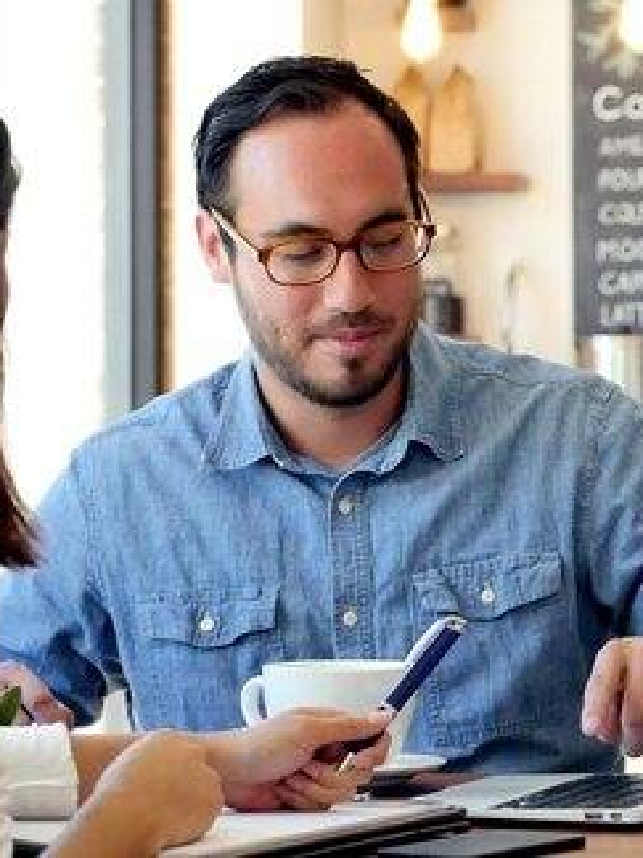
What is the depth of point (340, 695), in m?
1.885
